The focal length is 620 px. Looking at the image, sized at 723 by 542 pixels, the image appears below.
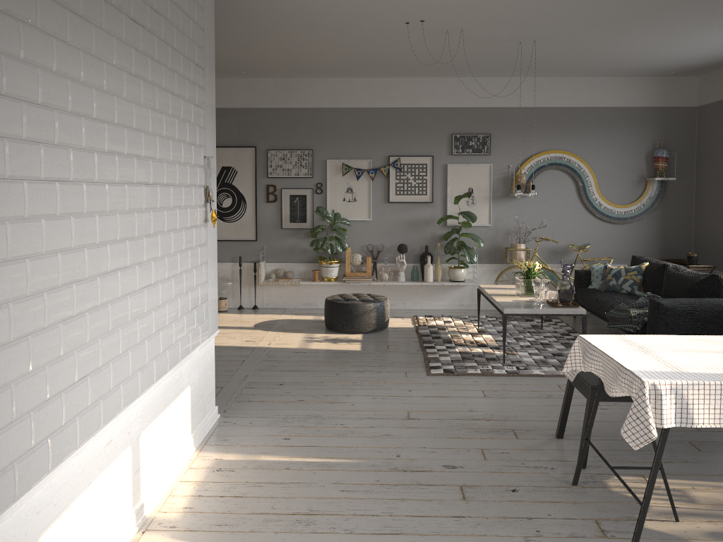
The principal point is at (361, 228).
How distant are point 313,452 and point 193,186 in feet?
5.59

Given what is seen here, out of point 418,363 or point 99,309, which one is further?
point 418,363

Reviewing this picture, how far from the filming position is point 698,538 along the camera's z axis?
275 cm

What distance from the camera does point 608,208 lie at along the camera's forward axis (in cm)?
802

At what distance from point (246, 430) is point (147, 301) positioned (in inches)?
57.8

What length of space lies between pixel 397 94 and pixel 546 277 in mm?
3021

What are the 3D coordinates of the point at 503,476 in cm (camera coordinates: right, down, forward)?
(76, 133, 335)

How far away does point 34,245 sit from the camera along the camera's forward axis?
196cm

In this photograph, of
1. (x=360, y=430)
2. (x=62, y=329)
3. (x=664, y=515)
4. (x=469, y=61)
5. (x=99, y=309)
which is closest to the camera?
(x=62, y=329)

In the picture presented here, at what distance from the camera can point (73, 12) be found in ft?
7.26

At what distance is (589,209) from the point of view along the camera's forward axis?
26.4 ft

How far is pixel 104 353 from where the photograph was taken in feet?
8.04

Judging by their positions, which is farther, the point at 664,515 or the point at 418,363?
the point at 418,363

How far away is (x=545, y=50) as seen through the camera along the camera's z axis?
21.3 feet

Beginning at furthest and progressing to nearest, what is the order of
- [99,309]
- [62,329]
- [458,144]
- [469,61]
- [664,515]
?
1. [458,144]
2. [469,61]
3. [664,515]
4. [99,309]
5. [62,329]

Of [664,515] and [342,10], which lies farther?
[342,10]

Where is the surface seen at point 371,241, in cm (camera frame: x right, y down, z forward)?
(13, 18, 818)

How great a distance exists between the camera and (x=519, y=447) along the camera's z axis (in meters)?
3.73

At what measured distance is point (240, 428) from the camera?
13.2ft

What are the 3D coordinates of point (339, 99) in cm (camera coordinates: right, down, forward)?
(-28, -167, 808)

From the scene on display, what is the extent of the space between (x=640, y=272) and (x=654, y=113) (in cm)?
236

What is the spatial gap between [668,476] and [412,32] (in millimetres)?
4137

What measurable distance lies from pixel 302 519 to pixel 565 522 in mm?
1215
